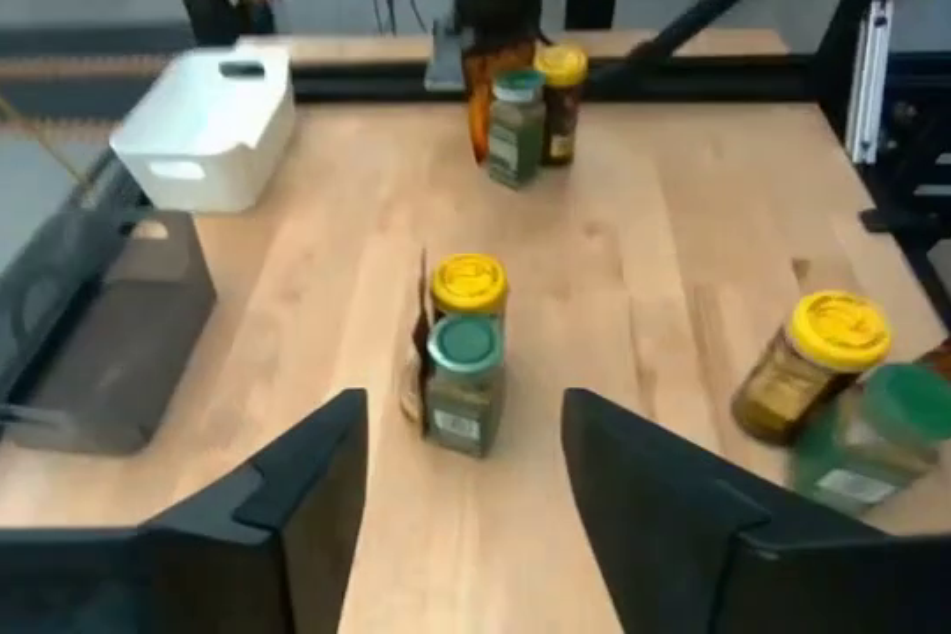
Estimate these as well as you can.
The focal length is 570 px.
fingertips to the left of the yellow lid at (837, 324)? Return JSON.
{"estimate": true}
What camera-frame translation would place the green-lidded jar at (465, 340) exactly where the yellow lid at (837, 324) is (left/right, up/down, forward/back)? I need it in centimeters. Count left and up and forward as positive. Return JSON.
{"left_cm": -20.7, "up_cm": 0.9, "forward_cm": -1.5}
